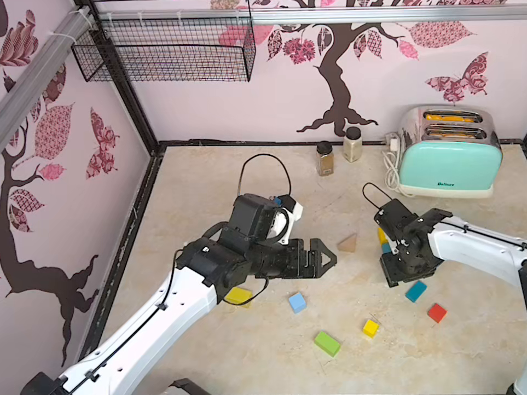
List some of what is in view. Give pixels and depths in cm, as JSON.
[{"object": "red cube block", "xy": [436, 312], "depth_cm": 89.6}, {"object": "green rectangle block", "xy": [326, 341], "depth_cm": 84.3}, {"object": "mint green toaster", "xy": [447, 152], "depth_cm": 99.4}, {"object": "small yellow cube block", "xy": [371, 328], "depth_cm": 85.7}, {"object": "pale spice jar", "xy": [353, 141], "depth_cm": 113.3}, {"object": "white toaster power cord", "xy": [393, 141], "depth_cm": 108.9}]
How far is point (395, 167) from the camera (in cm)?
107.1
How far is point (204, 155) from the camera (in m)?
1.224
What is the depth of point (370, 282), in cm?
94.9
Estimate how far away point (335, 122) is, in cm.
123.6
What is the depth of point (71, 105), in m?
0.888
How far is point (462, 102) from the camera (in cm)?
117.1
